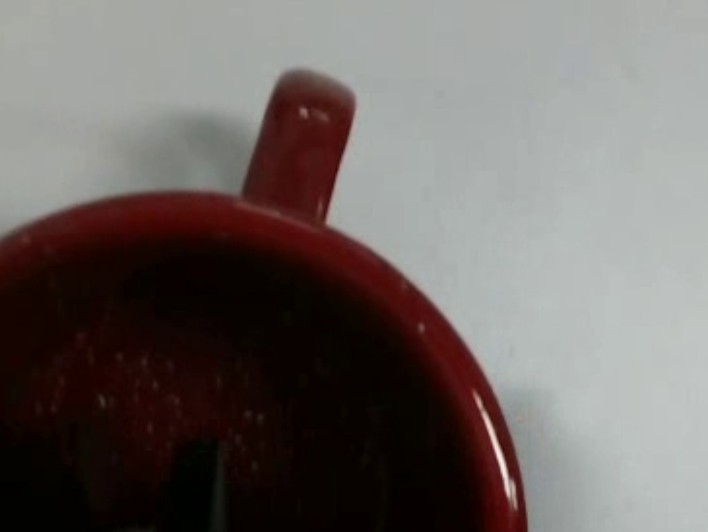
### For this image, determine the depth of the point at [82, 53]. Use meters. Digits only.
0.236

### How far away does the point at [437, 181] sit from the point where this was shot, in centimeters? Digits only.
24.4

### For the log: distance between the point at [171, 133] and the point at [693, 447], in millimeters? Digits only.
125

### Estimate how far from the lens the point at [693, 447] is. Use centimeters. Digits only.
24.7

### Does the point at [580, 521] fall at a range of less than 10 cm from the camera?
no

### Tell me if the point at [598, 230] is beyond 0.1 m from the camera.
yes

